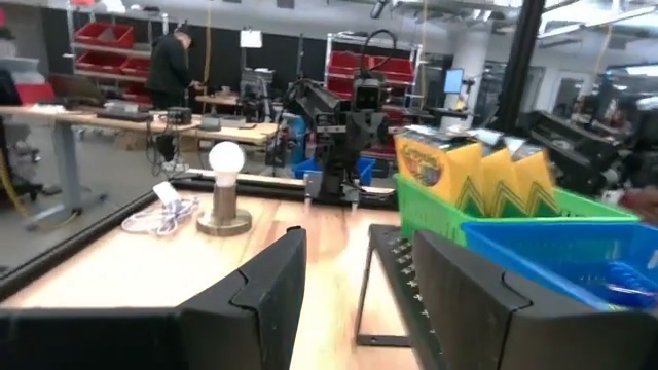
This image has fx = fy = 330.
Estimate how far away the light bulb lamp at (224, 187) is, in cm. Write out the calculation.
True span ≈ 15.9 cm
Edges: (224, 142), (224, 235)
Apparent span = 235 - 142 = 93 px
Distance = focal length * true span / apparent span = 330 * 15.9 / 93 = 56.4 cm
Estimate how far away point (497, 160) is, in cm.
23.7
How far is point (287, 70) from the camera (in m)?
4.164
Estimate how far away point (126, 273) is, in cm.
44.0
